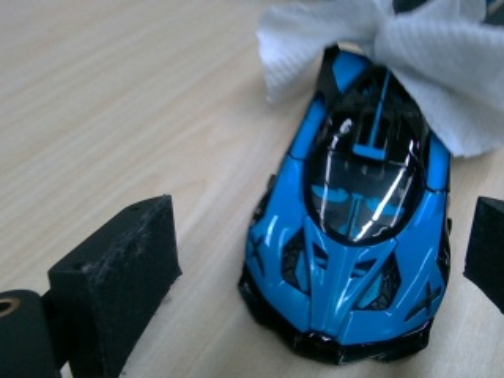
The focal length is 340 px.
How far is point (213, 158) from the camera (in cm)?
16.7
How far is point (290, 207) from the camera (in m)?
0.123
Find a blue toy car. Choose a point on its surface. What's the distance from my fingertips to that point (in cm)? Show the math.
Where the fingertips would meet: at (320, 211), depth ≈ 11.4 cm
Blue toy car: at (344, 282), depth ≈ 10.9 cm
Ahead = object depth - fingertip depth = 10.9 - 11.4 = -0.5 cm
Right of the fingertips ≈ 0.7 cm
Down from the fingertips ≈ 2.2 cm
Total distance = √(ahead² + right² + down²) = √((-0.5)² + 0.7² + 2.2²) = 2.4 cm
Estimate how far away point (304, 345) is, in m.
0.107
